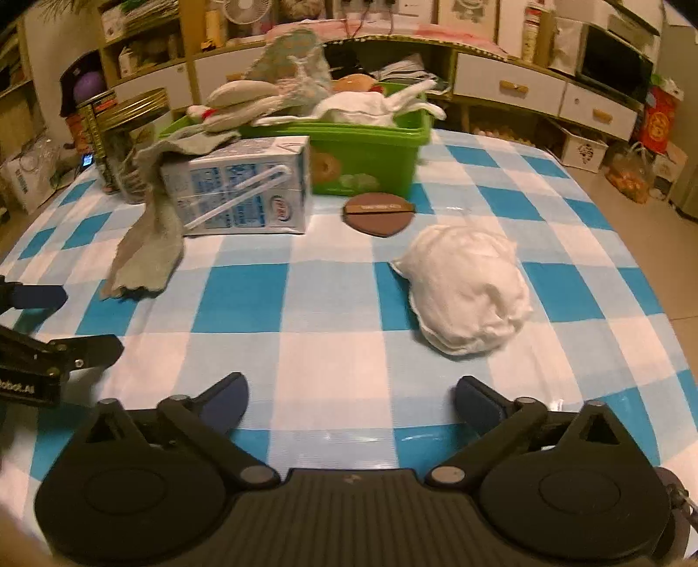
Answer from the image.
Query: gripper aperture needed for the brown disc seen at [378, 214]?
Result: roughly 5.2 centimetres
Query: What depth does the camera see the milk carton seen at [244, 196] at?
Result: roughly 20.7 centimetres
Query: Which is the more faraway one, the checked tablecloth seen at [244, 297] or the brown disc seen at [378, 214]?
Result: the brown disc
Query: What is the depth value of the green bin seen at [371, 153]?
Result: roughly 22.7 centimetres
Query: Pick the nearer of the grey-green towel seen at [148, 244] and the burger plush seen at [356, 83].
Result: the grey-green towel
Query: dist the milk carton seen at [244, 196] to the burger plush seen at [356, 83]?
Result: roughly 19.7 centimetres
